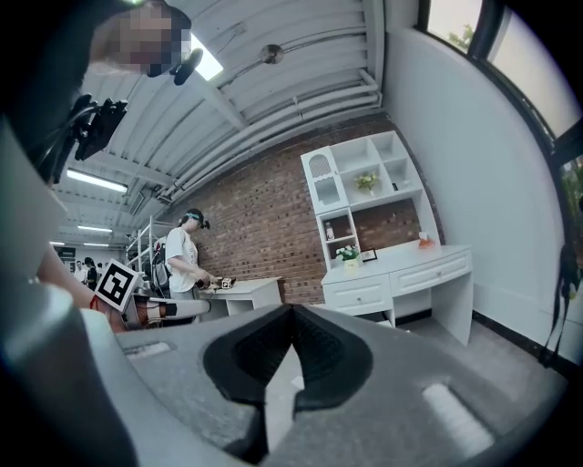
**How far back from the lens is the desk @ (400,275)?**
64.1cm, roughly.

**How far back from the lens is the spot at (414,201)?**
108.0cm, roughly.

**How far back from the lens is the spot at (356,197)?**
129.5cm, roughly.

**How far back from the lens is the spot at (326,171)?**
119.7cm, roughly.

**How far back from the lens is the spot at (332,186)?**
118.2cm, roughly.

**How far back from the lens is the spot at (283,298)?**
155.0cm, roughly.

